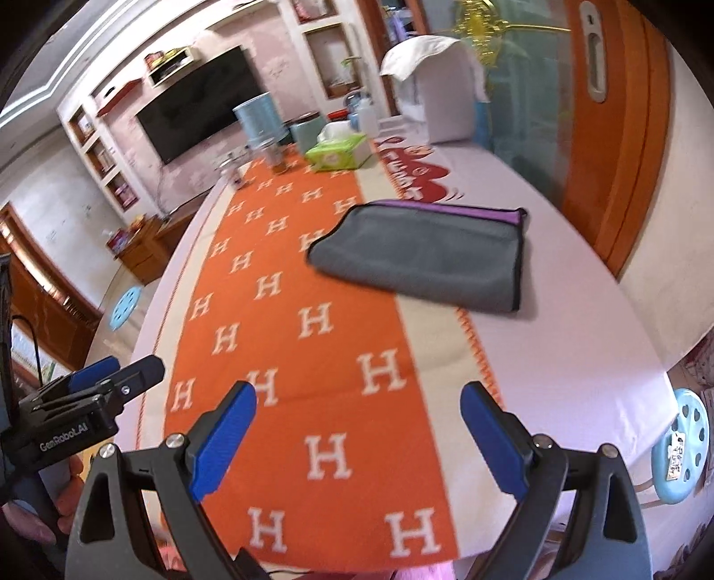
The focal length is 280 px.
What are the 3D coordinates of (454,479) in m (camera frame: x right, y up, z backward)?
(0.087, -0.157, -0.200)

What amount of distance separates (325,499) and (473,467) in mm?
144

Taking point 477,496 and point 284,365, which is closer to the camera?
point 477,496

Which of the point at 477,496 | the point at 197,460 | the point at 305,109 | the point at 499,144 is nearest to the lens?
the point at 197,460

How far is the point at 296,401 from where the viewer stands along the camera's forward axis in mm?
289

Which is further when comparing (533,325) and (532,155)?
(532,155)

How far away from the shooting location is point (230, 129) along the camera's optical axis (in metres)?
1.729

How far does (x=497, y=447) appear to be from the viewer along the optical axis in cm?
7.6

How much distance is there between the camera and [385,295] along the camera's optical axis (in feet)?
1.139

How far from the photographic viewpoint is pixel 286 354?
13.05 inches

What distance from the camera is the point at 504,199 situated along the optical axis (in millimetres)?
410

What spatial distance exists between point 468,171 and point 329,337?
0.448 metres

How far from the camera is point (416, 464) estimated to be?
0.219 metres

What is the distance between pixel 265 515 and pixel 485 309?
338 millimetres

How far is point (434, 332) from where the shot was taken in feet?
0.976

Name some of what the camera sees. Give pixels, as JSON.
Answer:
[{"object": "blue stool", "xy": [685, 441]}]

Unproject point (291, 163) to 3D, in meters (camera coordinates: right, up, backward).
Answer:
(-0.209, 0.452, -0.758)

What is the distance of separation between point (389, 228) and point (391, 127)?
1.963 feet
